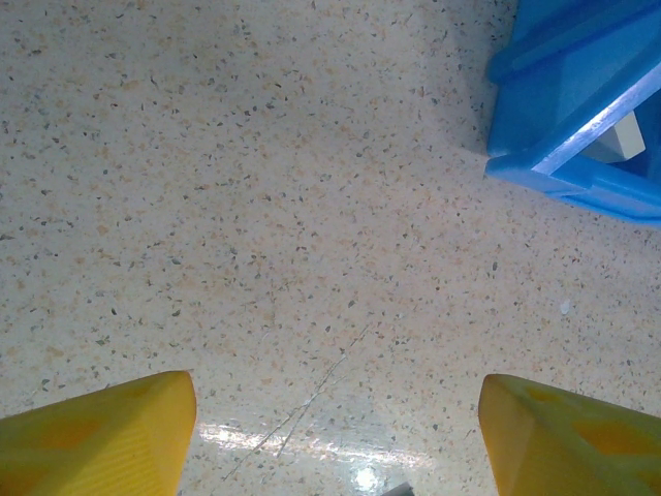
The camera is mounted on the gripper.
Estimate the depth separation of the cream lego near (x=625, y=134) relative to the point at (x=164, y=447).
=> 0.142 m
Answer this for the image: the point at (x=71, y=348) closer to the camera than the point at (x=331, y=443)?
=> yes
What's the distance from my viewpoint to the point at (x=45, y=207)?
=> 0.181 m
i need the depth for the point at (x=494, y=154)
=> 0.229 m
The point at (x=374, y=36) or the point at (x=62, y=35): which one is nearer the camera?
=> the point at (x=62, y=35)
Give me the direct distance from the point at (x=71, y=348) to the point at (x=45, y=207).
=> 0.067 m
